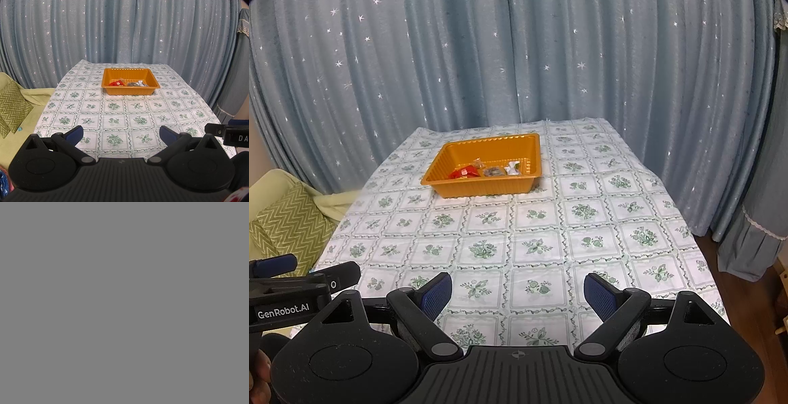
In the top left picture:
Q: will need to grip the orange tray at (131,92), how wide is it
A: About 10.8 inches.
Q: Say how far the orange tray at (131,92) is from the worktop at (118,112).
A: About 5.0 inches.
